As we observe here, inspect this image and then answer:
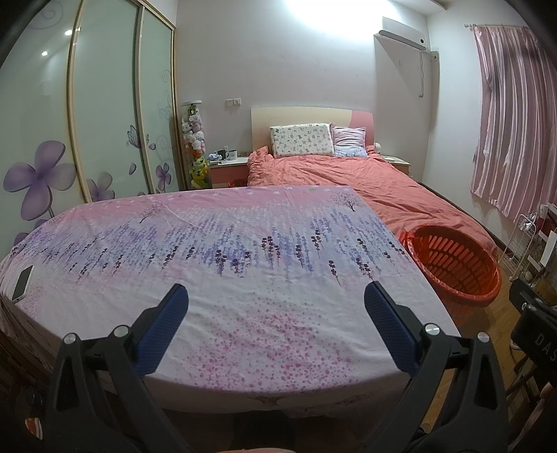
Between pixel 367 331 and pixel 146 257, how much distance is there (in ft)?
1.30

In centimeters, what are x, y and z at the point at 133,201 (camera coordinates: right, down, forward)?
(-49.8, -8.8, 61.6)

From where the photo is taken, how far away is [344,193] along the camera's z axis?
619mm

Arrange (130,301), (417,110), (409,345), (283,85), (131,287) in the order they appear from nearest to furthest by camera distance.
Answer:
1. (409,345)
2. (130,301)
3. (131,287)
4. (283,85)
5. (417,110)

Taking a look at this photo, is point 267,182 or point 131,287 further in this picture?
point 267,182

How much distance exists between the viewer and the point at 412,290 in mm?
282

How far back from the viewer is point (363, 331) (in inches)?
9.17

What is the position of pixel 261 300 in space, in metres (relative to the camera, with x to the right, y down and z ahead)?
(-0.023, 0.102, 0.284)

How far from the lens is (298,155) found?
2083mm

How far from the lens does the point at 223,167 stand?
2077mm

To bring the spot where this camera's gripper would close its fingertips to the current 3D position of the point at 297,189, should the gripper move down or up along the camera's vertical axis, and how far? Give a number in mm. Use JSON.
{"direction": "up", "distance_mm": 149}

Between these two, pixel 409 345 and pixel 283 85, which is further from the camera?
pixel 283 85

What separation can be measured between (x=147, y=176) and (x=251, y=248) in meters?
1.61

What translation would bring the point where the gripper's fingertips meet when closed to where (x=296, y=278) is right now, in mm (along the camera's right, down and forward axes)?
(29, 44, 190)

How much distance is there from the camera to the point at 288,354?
8.37 inches

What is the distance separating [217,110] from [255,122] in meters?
0.46

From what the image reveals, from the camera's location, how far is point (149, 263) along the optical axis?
345 millimetres

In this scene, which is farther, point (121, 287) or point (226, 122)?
point (226, 122)

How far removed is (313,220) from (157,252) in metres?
0.34

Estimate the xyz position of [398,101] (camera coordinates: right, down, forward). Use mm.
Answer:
(1600, -1661, 2137)

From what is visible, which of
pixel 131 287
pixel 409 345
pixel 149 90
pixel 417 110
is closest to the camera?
pixel 409 345

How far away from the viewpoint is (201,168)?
2.20 meters

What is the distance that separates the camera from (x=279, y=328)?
245 mm

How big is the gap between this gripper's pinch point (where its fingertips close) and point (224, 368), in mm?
150

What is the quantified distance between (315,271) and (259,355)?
0.17 m

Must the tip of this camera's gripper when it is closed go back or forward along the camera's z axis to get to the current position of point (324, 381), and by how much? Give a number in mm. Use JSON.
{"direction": "forward", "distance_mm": 50}

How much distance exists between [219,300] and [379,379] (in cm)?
23.5
